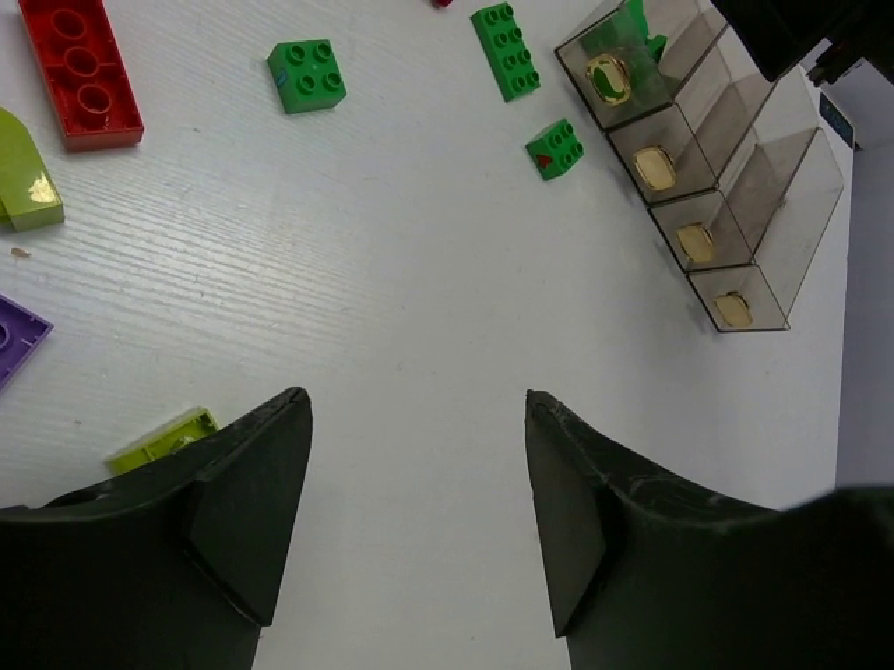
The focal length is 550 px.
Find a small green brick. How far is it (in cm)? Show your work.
Pixel: (553, 150)
Endpoints: (535, 162), (575, 139)
Apparent span = sqrt((575 - 535)^2 + (162 - 139)^2) = 46 px
Real span ≈ 3.5 cm
Distance = focal length * real span / apparent span = 550 * 3.5 / 46 = 41.8 cm
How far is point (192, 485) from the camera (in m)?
0.081
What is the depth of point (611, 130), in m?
0.452
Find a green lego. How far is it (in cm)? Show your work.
Pixel: (305, 70)
Endpoints: (276, 85), (337, 65)
Apparent span = sqrt((337 - 276)^2 + (85 - 65)^2) = 64 px
Real span ≈ 3.6 cm
Distance = focal length * real span / apparent span = 550 * 3.6 / 64 = 30.9 cm
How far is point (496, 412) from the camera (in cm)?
38.6
